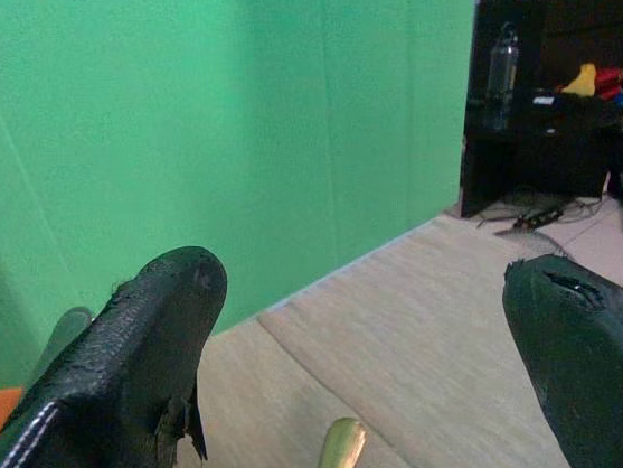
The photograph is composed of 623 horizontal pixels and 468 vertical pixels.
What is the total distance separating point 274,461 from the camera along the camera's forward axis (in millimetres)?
271

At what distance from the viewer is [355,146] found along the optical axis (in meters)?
0.413

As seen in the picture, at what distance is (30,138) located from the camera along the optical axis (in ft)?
0.850

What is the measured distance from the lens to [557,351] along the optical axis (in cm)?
7.7

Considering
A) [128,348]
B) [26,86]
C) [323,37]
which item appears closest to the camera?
[128,348]

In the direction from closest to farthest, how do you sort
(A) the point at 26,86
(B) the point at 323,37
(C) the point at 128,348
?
(C) the point at 128,348 → (A) the point at 26,86 → (B) the point at 323,37

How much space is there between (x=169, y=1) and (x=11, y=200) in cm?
14.7

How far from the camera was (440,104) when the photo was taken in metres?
0.459

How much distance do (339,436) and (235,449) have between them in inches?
2.57

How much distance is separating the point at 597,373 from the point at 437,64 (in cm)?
41.8

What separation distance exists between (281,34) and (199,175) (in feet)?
0.382

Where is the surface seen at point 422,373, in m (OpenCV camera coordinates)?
(0.077, 0.097, 0.314)

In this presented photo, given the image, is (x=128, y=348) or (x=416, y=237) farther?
(x=416, y=237)

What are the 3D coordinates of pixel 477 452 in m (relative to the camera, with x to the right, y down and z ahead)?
(0.096, 0.127, 0.260)

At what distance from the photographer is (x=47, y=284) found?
292mm

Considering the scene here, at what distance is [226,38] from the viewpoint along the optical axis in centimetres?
30.3

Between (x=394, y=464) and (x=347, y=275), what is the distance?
18.3cm

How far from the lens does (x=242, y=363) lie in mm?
343

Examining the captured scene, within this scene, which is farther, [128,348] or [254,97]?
[254,97]

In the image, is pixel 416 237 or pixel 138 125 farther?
pixel 416 237

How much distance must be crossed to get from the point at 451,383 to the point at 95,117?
11.13 inches

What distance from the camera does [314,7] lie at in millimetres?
332

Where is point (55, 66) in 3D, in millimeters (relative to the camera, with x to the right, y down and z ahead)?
(-140, -91, 254)
